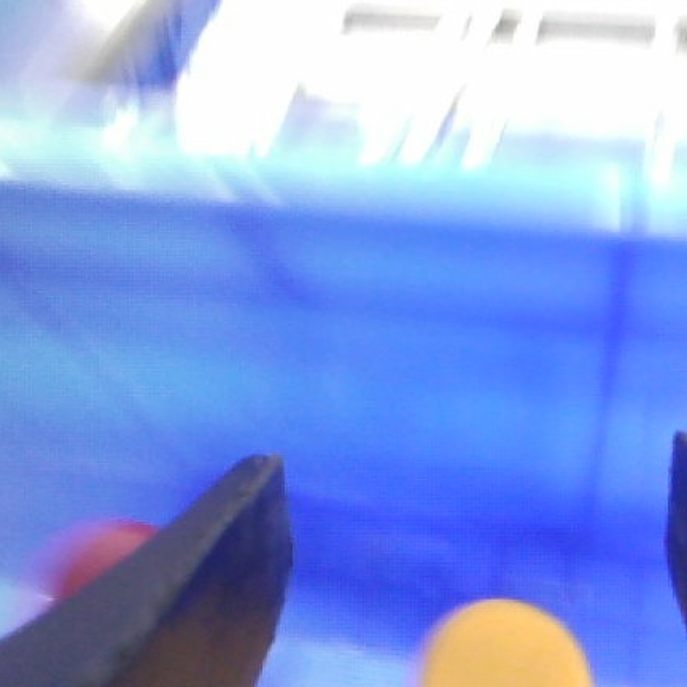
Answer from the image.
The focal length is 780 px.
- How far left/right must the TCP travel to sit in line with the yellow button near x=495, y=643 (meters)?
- 0.005 meters right
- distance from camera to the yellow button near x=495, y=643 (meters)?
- 0.186 meters
